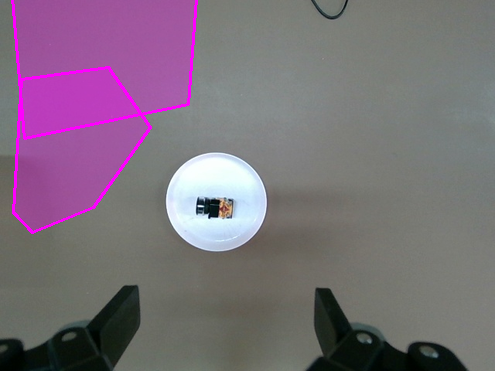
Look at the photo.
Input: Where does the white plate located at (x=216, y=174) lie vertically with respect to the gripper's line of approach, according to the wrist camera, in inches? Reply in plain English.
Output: In the gripper frame, the vertical correction needed to align with the white plate located at (x=216, y=174) is 1.4 in up.
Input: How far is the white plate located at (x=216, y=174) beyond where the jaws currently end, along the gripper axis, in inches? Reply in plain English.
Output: The remaining forward travel before the fingers are even with the white plate located at (x=216, y=174) is 15.8 in.
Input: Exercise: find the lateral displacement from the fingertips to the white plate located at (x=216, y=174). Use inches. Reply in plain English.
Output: The lateral move that lines the hand up with the white plate located at (x=216, y=174) is 1.8 in left.
